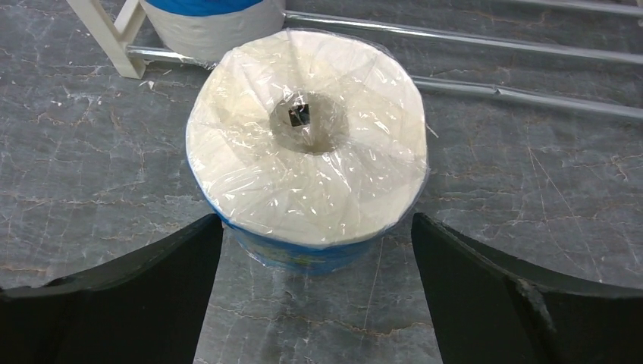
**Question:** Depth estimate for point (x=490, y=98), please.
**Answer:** Around 27.6 centimeters

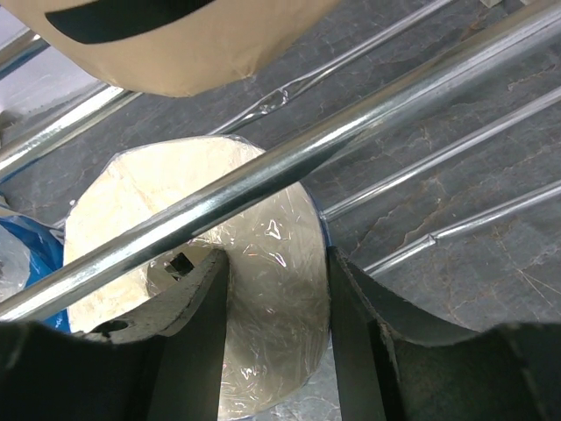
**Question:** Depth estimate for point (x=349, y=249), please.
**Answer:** Around 27.0 centimeters

